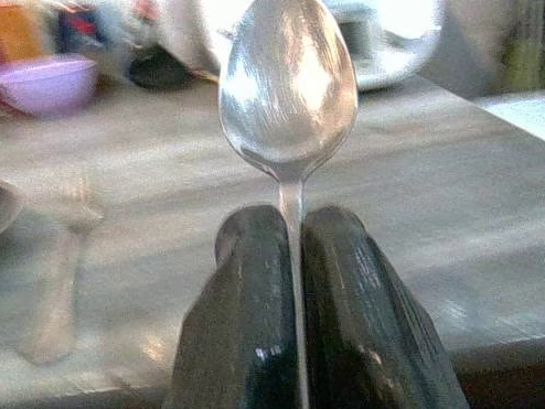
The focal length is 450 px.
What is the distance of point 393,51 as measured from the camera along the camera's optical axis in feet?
1.709

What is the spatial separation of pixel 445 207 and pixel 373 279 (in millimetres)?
239

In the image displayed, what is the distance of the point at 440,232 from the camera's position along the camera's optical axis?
264 millimetres

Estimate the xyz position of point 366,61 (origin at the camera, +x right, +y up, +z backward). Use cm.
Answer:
(10.8, 16.5, -52.2)

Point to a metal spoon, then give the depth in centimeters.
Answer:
(288,84), 12.3 centimeters

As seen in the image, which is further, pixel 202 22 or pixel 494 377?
pixel 202 22

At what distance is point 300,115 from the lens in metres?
0.122

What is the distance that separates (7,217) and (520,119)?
44.6 centimetres

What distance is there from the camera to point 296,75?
123 mm

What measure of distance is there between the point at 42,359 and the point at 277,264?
179mm

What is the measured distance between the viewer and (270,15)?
0.412 feet

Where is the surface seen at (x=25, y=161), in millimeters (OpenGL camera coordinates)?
(-260, 45, -468)

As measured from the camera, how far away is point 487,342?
0.626 ft

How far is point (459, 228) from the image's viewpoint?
266 mm

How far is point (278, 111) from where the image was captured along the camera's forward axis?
0.123 meters

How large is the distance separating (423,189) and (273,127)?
22.1 centimetres

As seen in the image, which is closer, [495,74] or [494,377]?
[494,377]

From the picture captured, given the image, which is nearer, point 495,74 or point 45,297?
point 45,297
